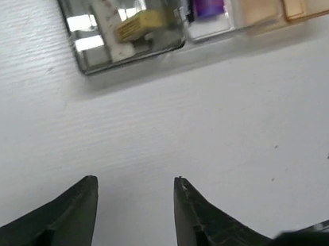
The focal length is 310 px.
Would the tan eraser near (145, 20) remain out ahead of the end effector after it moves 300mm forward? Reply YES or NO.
NO
